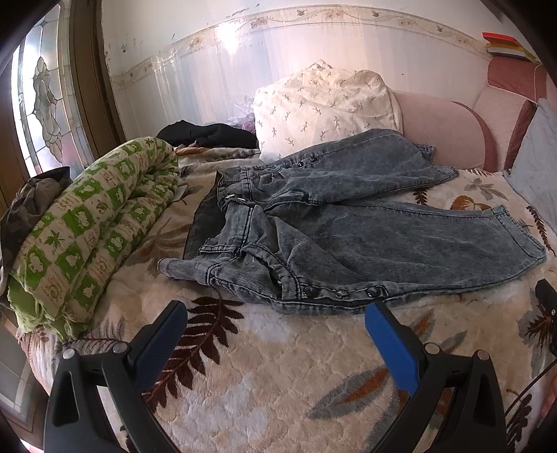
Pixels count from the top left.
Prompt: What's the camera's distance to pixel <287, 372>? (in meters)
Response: Approx. 0.153 m

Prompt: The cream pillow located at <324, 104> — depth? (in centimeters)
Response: Approx. 43.4 cm

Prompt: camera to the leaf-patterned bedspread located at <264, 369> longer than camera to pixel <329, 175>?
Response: No

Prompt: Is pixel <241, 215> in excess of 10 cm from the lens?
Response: Yes

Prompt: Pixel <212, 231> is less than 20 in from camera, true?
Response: Yes

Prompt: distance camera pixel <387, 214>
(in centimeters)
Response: Approx. 29.3 cm

